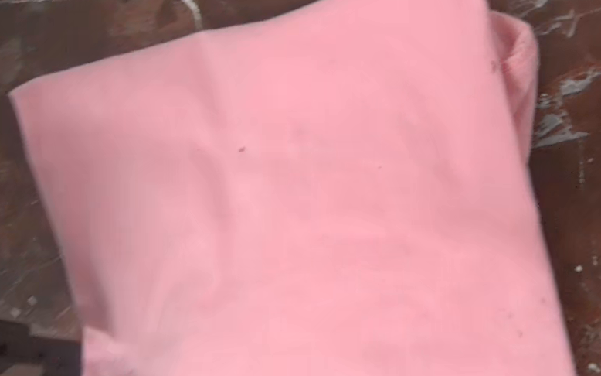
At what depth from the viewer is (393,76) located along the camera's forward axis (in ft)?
0.72

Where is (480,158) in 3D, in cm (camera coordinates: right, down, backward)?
(7.4, -1.1, -20.4)

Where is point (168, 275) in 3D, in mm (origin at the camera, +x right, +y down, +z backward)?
(-57, 36, -257)

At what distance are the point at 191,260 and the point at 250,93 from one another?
0.245 ft

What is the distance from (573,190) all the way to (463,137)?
0.172 feet

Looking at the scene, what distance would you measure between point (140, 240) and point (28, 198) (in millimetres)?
94

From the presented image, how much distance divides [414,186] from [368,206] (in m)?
0.02

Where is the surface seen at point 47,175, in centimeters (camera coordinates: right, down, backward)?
(-12.5, -0.8, -29.4)

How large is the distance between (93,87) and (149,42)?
0.127ft

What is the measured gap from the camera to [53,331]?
302mm

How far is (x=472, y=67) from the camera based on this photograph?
205mm

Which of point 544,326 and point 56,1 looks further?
point 56,1

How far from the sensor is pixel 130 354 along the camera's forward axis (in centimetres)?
26.6

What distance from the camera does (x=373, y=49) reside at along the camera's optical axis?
22.3cm

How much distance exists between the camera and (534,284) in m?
0.20

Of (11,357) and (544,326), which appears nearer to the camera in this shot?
(544,326)

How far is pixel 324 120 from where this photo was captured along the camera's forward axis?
231 mm

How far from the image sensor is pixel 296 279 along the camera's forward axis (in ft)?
0.76

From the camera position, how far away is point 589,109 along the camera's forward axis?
8.10 inches

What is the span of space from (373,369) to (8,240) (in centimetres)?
21.8

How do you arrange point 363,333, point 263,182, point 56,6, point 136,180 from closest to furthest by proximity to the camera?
point 363,333, point 263,182, point 136,180, point 56,6

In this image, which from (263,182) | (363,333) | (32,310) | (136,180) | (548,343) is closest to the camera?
(548,343)

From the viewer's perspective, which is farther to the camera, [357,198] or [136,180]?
[136,180]
